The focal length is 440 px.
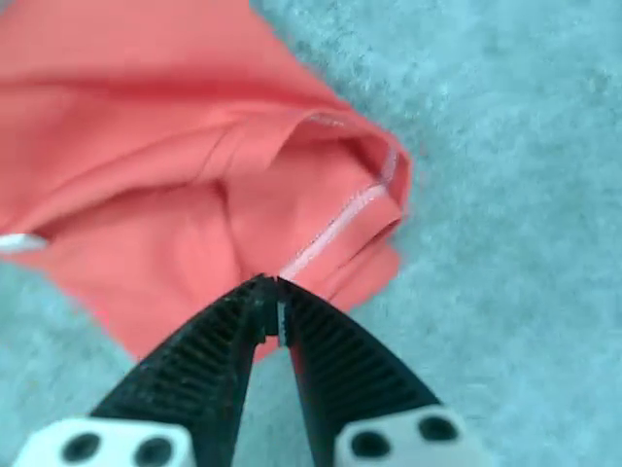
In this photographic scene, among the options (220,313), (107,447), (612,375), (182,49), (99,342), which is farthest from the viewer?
(612,375)

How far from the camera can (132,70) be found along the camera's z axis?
0.178 m

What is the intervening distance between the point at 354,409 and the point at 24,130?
6.90 inches

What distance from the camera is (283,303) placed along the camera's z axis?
0.403 ft

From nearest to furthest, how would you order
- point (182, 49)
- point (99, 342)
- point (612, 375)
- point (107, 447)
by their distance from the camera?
point (107, 447) → point (182, 49) → point (99, 342) → point (612, 375)

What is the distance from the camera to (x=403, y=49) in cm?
19.3

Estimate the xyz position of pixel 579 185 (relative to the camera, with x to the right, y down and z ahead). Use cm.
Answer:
(13.9, -2.1, 22.5)

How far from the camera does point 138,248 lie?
0.637ft

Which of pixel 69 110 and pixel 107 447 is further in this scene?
pixel 69 110

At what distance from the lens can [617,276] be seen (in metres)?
0.245

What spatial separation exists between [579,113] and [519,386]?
158 mm

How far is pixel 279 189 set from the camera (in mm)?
198

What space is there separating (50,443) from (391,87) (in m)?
0.179

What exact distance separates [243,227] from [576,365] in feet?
0.706

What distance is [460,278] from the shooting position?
23.5 cm

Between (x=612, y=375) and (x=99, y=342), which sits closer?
(x=99, y=342)

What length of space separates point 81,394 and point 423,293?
18.7cm

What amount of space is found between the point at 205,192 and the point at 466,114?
4.94 inches

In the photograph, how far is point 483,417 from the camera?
0.880ft

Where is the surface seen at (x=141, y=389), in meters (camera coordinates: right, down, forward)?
(-0.032, 0.032, 0.087)

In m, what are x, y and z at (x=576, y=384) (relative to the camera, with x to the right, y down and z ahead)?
(0.165, 0.095, 0.268)

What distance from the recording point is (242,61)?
183 millimetres

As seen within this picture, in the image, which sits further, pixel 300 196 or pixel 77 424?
pixel 300 196
